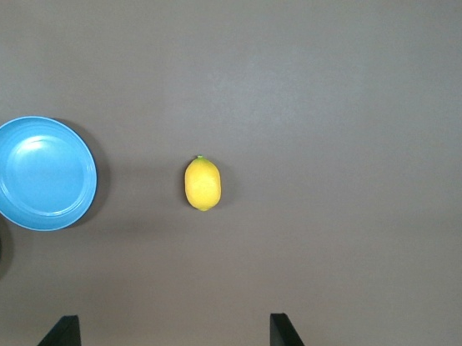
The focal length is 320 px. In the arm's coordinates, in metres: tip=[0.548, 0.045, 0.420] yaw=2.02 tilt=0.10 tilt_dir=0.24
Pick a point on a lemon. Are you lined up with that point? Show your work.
Lemon: pixel (201, 177)
Going straight down, the gripper lands at: (192, 190)
Error right in the image ≈ 0.014 m
Error up in the image ≈ 0.022 m
Image right, in the arm's axes = (cos(yaw), sin(yaw)) = (cos(2.02), sin(2.02)) = (-0.434, 0.901)
Image up, in the arm's axes = (-sin(yaw), cos(yaw)) = (-0.901, -0.434)
Move = error right · image right + error up · image up = 0.014 · (-0.434, 0.901) + 0.022 · (-0.901, -0.434) = (-0.026, 0.003) m
Target = tip + move = (0.548, 0.045) + (-0.026, 0.003) = (0.522, 0.048) m
Length of the move = √((-0.026)² + 0.003²) = 0.026 m
Lined up (within 0.02 m)? 0.026 ≥ 0.02, so no
